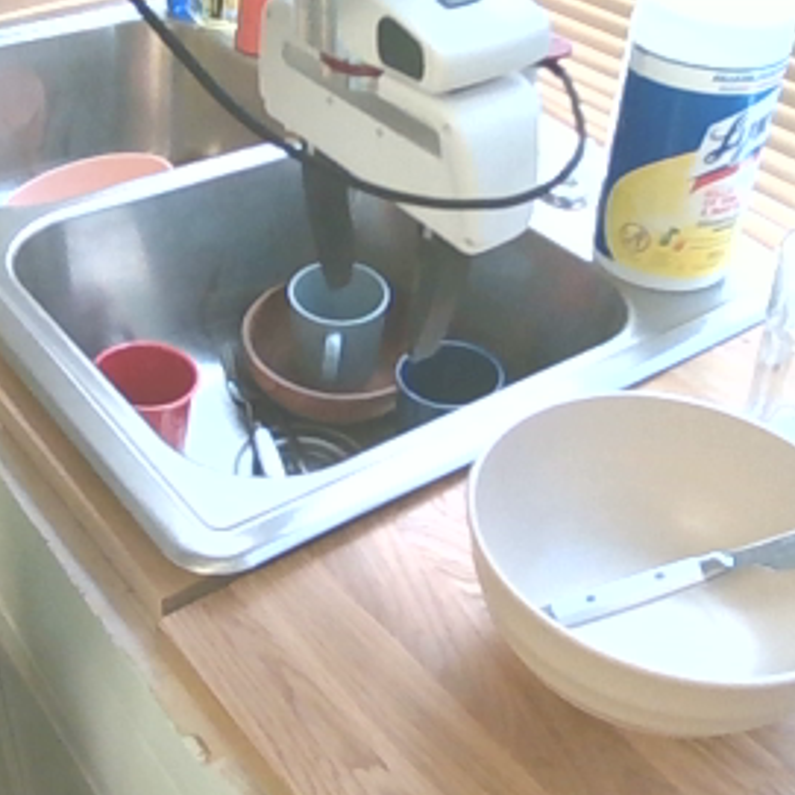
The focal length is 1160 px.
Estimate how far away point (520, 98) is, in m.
0.514
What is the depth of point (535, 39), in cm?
50.6
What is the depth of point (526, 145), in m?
0.520
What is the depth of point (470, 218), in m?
0.528
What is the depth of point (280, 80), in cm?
64.8
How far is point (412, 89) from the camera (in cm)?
52.0
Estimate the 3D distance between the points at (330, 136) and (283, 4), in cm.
7.4
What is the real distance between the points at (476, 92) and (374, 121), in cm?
7.7
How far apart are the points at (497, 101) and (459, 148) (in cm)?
2.6
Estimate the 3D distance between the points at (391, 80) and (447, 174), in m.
0.050
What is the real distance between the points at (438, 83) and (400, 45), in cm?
2.7
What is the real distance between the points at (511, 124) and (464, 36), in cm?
4.5
